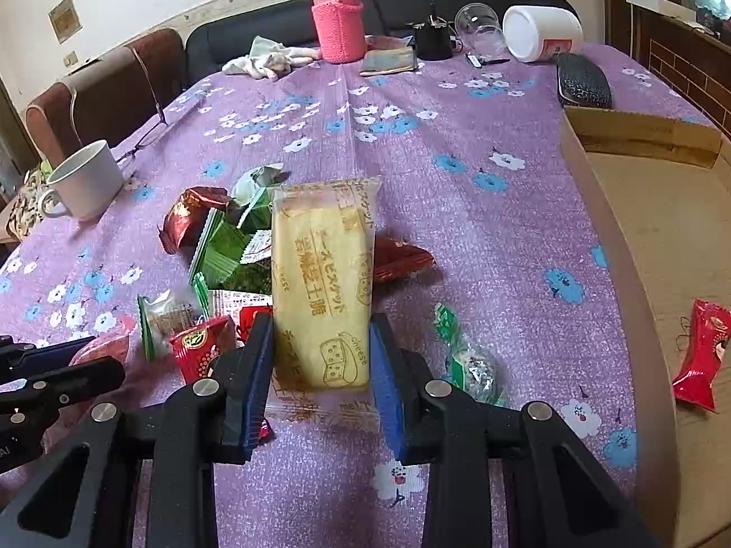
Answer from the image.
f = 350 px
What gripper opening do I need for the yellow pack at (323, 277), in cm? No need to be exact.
4 cm
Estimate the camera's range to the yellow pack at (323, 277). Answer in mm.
119 mm
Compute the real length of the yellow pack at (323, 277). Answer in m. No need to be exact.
0.08 m
